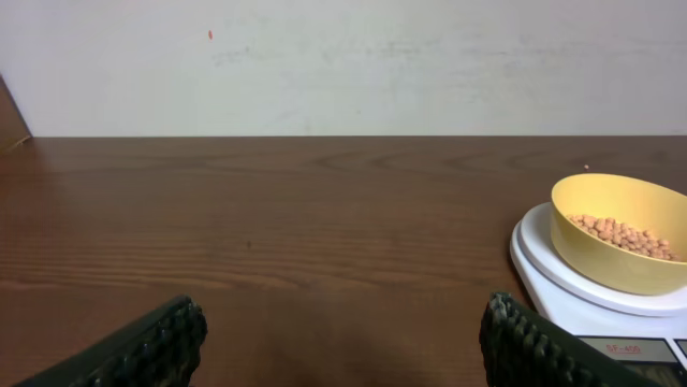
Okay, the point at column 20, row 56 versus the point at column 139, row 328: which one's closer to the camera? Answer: the point at column 139, row 328
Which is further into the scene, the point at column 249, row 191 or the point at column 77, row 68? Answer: the point at column 77, row 68
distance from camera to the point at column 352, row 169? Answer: 512 mm
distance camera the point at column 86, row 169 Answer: 512 mm
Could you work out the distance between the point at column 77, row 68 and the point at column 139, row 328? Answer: 664 mm
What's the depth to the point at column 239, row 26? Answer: 528 mm
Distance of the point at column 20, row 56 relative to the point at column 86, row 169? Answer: 226 mm
